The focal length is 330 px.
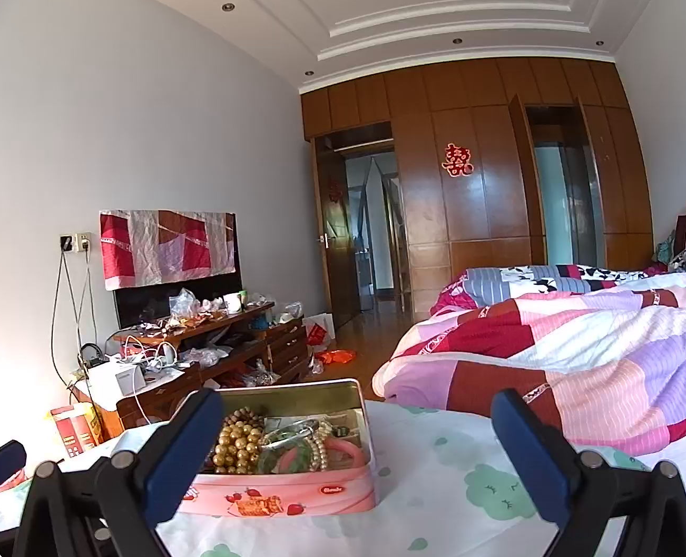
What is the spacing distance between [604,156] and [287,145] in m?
3.117

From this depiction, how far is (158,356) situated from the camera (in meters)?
1.153

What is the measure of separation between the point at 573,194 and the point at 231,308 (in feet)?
11.400

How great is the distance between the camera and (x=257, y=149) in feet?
8.275

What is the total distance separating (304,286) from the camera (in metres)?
3.008

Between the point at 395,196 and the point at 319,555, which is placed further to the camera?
the point at 395,196

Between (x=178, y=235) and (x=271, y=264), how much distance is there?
3.555 ft

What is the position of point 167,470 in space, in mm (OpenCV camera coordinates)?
(-46, 49, 64)

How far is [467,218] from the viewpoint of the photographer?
9.242ft

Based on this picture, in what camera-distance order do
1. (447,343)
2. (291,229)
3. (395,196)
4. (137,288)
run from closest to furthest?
(447,343) → (137,288) → (291,229) → (395,196)

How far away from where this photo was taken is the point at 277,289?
2.597 meters

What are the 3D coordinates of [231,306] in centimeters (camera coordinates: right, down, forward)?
(-56.6, 13.7, 156.0)

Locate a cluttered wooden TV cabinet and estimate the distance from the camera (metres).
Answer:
[206,349], 1.394 metres

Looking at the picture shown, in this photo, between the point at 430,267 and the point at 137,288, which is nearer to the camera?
the point at 137,288

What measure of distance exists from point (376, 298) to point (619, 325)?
13.063 feet

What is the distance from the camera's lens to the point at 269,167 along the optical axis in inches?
104.71

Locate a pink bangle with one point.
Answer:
(347, 449)

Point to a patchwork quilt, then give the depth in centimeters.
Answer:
(601, 355), 43.1 centimeters

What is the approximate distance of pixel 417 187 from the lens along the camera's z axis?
2980mm

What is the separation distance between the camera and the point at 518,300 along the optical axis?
0.733 meters

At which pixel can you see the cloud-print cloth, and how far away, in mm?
(449, 534), 159 mm

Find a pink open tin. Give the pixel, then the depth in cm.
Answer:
(312,497), 19.8 cm
